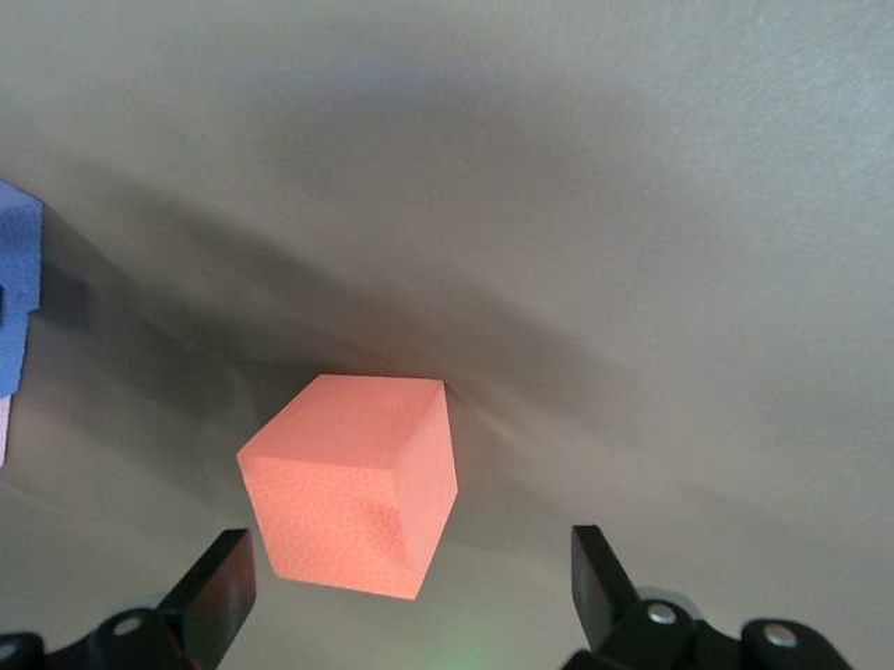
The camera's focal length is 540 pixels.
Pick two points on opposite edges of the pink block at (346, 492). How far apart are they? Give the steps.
Actual span ≈ 8.0 cm
Endpoints: (342, 586), (351, 377)
Span in the image = √((351 - 342)² + (586 - 377)²) = 209 px
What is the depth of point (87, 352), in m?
0.28
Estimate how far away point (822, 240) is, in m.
0.16
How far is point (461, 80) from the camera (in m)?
0.17
